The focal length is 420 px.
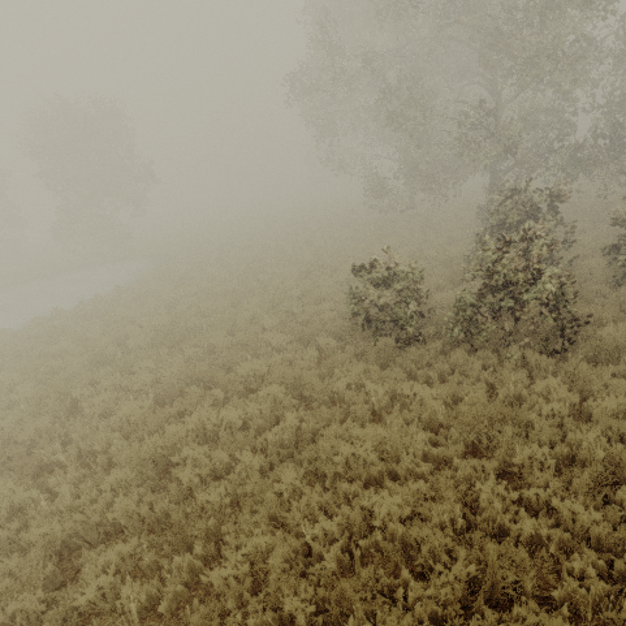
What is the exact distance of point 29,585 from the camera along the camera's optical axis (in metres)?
5.68

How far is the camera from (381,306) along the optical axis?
393 inches

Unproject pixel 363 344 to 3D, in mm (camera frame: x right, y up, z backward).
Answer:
(1329, -795, -10469)

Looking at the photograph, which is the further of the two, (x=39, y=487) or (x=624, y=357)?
(x=39, y=487)

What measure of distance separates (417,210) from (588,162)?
11850 millimetres

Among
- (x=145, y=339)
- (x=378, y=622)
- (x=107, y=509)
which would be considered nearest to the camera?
(x=378, y=622)

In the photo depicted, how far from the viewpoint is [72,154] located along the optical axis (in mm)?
31345

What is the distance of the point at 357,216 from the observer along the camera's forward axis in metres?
29.8

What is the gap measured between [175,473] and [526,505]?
5.59 meters

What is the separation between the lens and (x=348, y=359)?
9594 millimetres

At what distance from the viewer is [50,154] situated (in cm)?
3156

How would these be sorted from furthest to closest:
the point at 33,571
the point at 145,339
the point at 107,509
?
the point at 145,339 → the point at 107,509 → the point at 33,571

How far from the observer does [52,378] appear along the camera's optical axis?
38.7ft

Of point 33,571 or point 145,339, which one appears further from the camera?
point 145,339

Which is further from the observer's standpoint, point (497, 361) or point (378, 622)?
point (497, 361)

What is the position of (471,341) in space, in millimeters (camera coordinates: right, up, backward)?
(3835, -688, -9654)

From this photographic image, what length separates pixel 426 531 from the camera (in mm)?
4819

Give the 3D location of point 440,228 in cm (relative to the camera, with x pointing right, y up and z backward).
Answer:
(656, 430, -2070)

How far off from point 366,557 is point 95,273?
95.6 ft

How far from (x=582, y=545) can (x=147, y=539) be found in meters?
5.78

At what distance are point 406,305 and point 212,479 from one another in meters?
5.48

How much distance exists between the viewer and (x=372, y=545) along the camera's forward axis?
5338mm
